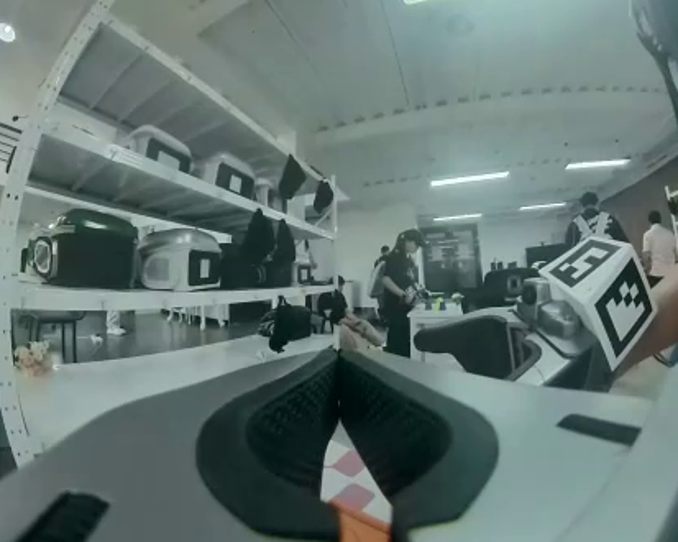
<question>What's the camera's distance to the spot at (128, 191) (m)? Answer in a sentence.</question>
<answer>The spot at (128, 191) has a depth from the camera of 0.801 m.</answer>
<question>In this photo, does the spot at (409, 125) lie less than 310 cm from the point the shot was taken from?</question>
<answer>yes</answer>
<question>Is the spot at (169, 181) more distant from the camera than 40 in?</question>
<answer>no</answer>
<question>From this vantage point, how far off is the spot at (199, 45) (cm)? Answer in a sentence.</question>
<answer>The spot at (199, 45) is at a depth of 114.9 cm.</answer>
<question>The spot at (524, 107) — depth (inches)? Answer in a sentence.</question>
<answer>The z-distance from the camera to the spot at (524, 107) is 75.5 in.</answer>
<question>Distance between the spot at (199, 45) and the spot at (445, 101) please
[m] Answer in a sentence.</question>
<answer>Taking depth into account, the spot at (199, 45) and the spot at (445, 101) are 2.366 m apart.</answer>
